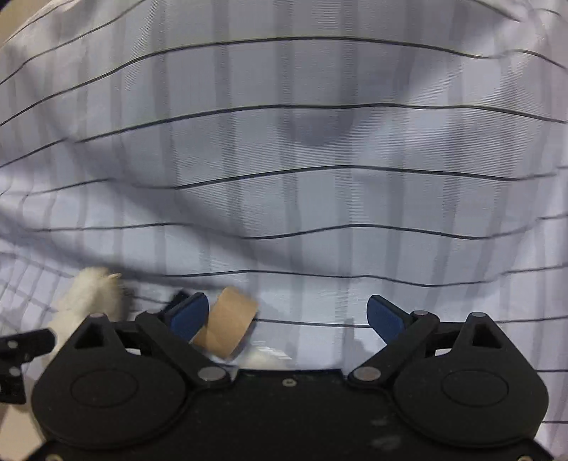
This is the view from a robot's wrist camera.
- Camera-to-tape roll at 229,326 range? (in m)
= 0.131
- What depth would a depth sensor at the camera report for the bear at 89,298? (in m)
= 0.124
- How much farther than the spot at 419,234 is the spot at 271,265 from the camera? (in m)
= 0.029
